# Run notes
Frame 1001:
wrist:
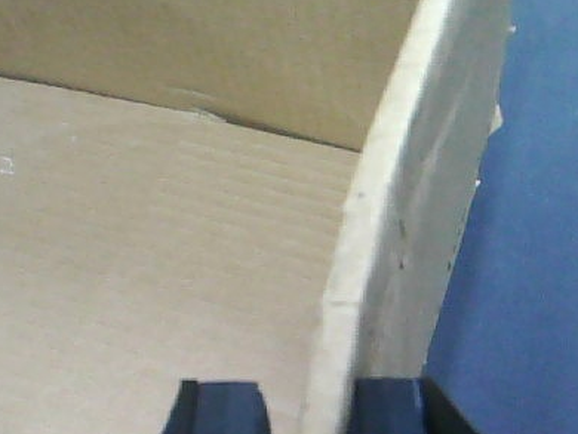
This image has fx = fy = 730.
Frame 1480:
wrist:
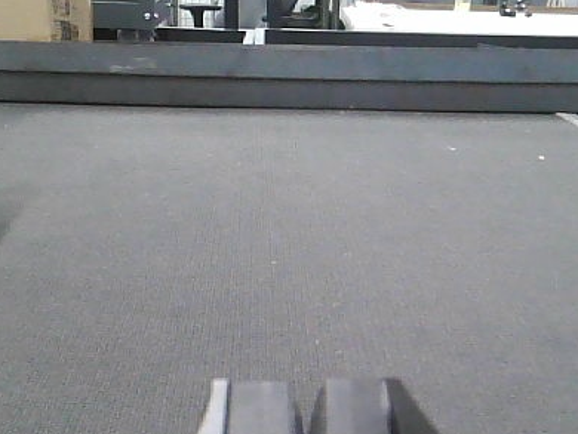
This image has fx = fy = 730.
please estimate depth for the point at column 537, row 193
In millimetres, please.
About 681 millimetres.
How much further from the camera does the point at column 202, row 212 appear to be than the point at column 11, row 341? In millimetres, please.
About 196 millimetres.
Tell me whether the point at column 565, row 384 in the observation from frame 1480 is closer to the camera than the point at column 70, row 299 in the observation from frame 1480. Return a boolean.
True
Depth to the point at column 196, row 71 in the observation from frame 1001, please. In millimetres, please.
About 346 millimetres.
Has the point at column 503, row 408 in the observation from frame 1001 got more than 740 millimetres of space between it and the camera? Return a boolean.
False
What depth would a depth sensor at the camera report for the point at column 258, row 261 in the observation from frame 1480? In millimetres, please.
About 533 millimetres.
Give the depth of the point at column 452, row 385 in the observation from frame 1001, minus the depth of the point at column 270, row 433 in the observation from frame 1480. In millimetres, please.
347 millimetres.
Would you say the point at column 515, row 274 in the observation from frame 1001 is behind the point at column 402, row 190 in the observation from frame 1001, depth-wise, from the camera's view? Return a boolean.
True
